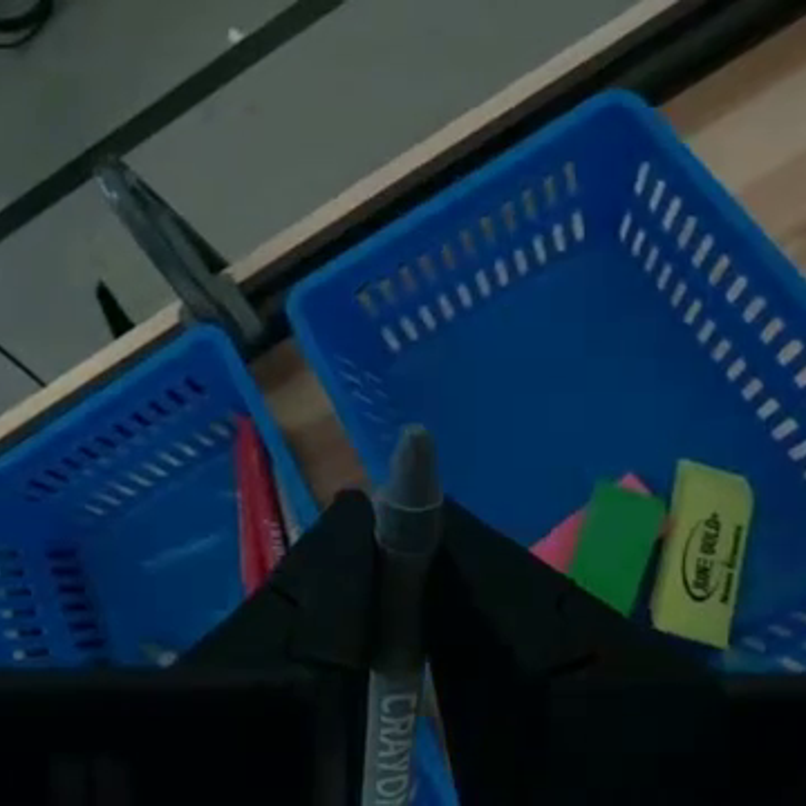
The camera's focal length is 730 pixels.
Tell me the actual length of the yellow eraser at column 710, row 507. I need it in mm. 47 mm
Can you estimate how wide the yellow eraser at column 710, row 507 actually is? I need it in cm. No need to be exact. 2 cm
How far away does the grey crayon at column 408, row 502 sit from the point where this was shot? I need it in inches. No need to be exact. 4 in
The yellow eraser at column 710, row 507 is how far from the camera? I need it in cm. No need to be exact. 20 cm
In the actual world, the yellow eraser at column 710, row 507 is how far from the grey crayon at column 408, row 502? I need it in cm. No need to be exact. 15 cm
